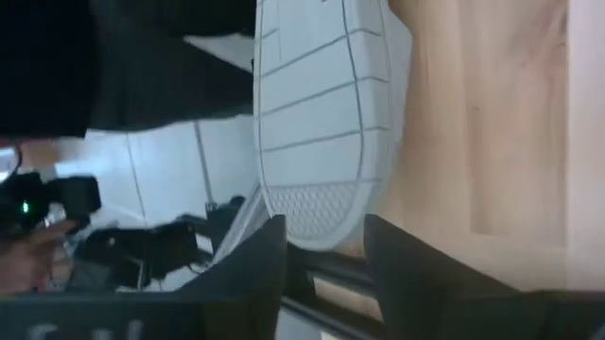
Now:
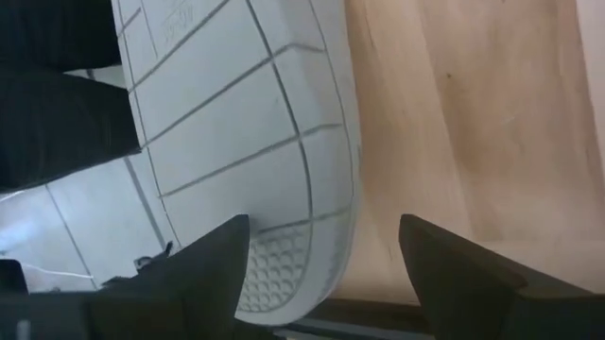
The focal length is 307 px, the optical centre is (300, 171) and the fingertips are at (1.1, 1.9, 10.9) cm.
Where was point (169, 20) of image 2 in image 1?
[294, 41]
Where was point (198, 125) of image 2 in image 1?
[299, 112]
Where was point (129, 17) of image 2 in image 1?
[267, 32]
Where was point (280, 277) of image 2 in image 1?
[329, 215]
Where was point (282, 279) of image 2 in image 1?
[330, 217]
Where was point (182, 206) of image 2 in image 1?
[278, 160]
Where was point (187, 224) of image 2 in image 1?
[278, 172]
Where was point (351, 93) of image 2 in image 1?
[400, 108]
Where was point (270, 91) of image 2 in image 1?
[350, 100]
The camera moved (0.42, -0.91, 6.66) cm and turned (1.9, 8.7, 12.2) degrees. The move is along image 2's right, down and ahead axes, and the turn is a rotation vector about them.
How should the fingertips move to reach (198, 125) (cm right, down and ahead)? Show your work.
Same point in image 1: (299, 112)
Lens distortion: small
Corrected for the turn = (299, 112) rotated by (-1.9, -8.7, -12.2) degrees = (241, 128)
Disparity in x = 241 − 198 = 43 px
Pixels from centre = 241 − 300 = -59 px
Depth = (focal length × move right − pixels from centre × move ahead) ÷ disparity = (307 × 0.42 − (-59) × 6.66) ÷ 43 = (128.94 − (-392.94)) ÷ 43 = 521.88 ÷ 43 = 12.1 cm
Right of the camera = (x − centre x) × depth ÷ focal length = (198 − 300) × 12.1 ÷ 307 = -4.0 cm
Down from the camera = (y − centre y) × depth ÷ focal length = (125 − 171) × 12.1 ÷ 307 = -1.8 cm
Offset = (right, down, depth) − fingertips = (-4.0, -1.8, 12.1) − (1.1, 1.9, 10.9) = (-5.1, -3.7, 1.2) cm
Would the fingertips close on that exact spot? no
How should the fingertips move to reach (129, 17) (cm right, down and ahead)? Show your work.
Same point in image 1: (267, 32)
Lens distortion: small
Corrected for the turn = (267, 32) rotated by (-1.9, -8.7, -12.2) degrees = (191, 55)
Disparity in x = 191 − 129 = 62 px
Pixels from centre = 191 − 300 = -109 px
Depth = (focal length × move right − pixels from centre × move ahead) ÷ disparity = (307 × 0.42 − (-109) × 6.66) ÷ 62 = (128.94 − (-725.94)) ÷ 62 = 854.88 ÷ 62 = 13.8 cm
Right of the camera = (x − centre x) × depth ÷ focal length = (129 − 300) × 13.8 ÷ 307 = -7.7 cm
Down from the camera = (y − centre y) × depth ÷ focal length = (17 − 171) × 13.8 ÷ 307 = -6.9 cm
Offset = (right, down, depth) − fingertips = (-7.7, -6.9, 13.8) − (1.1, 1.9, 10.9) = (-8.8, -8.8, 2.9) cm
Would the fingertips close on that exact spot? no
